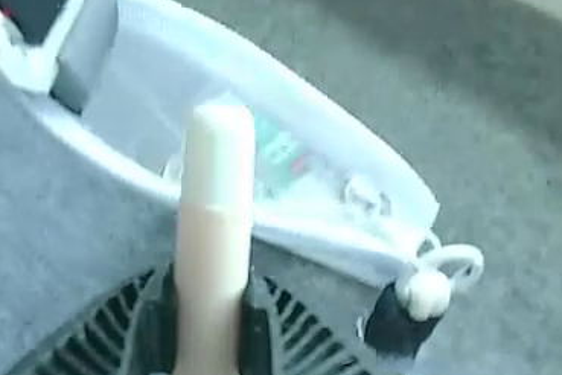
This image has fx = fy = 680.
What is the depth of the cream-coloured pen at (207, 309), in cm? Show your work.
Physical size: about 1.1 cm
Opposite edges: (177, 308), (239, 312)
Size in the image = sqrt((239 - 177)^2 + (312 - 308)^2) = 62 px
Distance = focal length * physical size / size in the image = 680 * 1.1 / 62 = 12.1 cm
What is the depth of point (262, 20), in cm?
47.5
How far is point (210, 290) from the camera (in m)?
0.124
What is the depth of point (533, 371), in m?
0.324
